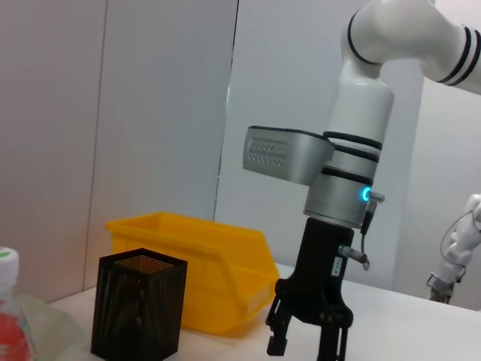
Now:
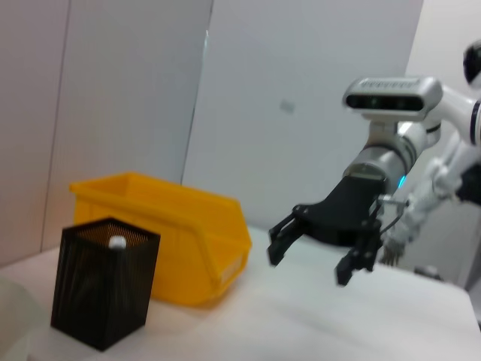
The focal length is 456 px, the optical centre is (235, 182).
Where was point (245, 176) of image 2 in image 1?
[273, 214]
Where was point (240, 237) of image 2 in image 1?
[267, 267]
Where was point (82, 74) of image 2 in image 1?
[116, 125]
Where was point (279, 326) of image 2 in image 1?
[307, 351]
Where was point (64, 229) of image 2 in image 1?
[101, 258]
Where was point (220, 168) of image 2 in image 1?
[249, 208]
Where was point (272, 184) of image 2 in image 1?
[300, 221]
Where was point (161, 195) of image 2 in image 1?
[190, 231]
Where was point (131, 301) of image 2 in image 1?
[162, 324]
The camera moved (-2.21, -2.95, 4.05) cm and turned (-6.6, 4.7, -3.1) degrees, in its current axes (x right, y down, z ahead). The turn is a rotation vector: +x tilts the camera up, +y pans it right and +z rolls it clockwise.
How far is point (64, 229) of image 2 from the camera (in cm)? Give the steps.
Match in image 1: (101, 258)
Lens distortion: small
With the camera's turn undone = (101, 258) rotated by (6.6, -4.7, 3.1) degrees = (58, 198)
Parallax in y = 198 − 229 = -31 px
Pixels from centre = 198 − 182 = 16 px
Depth = (focal length × move down − pixels from centre × move ahead) ÷ parallax = (456 × (-2.95) − 16 × 4.05) ÷ (-31) = (-1345.2 − 64.8) ÷ (-31) = -1410 ÷ (-31) = 45.5 cm
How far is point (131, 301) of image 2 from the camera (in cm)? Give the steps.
Match in image 1: (162, 324)
Lens distortion: small
With the camera's turn undone = (162, 324) rotated by (6.6, -4.7, 3.1) degrees = (120, 265)
Parallax in y = 265 − 301 = -36 px
Pixels from centre = 265 − 182 = 83 px
Depth = (focal length × move down − pixels from centre × move ahead) ÷ parallax = (456 × (-2.95) − 83 × 4.05) ÷ (-36) = (-1345.2 − 336.15) ÷ (-36) = -1681.35 ÷ (-36) = 46.7 cm
